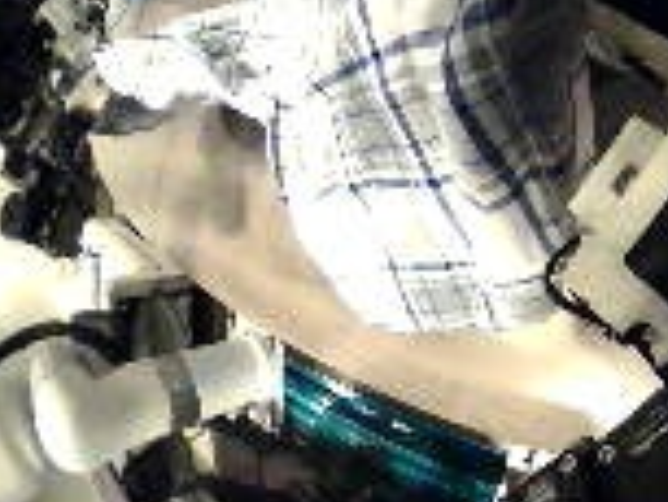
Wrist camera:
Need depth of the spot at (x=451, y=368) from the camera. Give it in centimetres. 21.4
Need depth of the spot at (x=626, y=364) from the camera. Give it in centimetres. 13.4
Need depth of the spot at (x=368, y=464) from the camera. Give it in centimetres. 37.8
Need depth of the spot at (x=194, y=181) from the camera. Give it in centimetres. 46.2
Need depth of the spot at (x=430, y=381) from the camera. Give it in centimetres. 22.7
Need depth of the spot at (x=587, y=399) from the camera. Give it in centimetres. 14.9
